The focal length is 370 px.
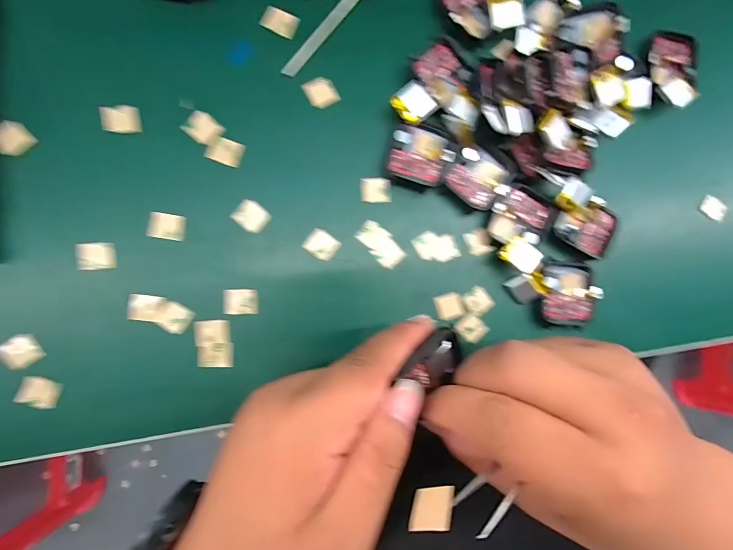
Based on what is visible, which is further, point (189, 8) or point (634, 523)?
point (189, 8)

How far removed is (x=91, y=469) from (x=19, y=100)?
863 millimetres

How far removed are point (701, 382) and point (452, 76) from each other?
1.247 meters

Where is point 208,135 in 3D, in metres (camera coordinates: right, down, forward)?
(-0.099, -0.087, 0.228)

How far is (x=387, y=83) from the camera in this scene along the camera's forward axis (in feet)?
0.847

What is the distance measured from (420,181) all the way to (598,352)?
0.458 ft

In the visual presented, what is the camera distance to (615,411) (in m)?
0.130

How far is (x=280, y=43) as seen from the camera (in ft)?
0.775

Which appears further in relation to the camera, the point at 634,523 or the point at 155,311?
the point at 155,311

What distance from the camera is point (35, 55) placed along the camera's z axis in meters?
0.218

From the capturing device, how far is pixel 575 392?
13.6 centimetres

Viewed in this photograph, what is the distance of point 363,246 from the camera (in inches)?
9.42

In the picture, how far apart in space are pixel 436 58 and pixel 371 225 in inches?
4.59

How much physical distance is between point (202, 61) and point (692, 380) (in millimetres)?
1379

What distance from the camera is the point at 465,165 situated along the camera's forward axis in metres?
0.244

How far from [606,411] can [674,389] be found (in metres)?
1.300

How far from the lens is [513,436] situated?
0.136 metres

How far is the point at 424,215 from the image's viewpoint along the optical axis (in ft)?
0.811

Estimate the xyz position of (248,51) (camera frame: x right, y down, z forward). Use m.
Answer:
(-0.075, -0.142, 0.232)

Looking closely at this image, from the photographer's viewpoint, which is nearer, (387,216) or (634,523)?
(634,523)

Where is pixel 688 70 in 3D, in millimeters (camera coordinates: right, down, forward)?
(237, -150, 269)
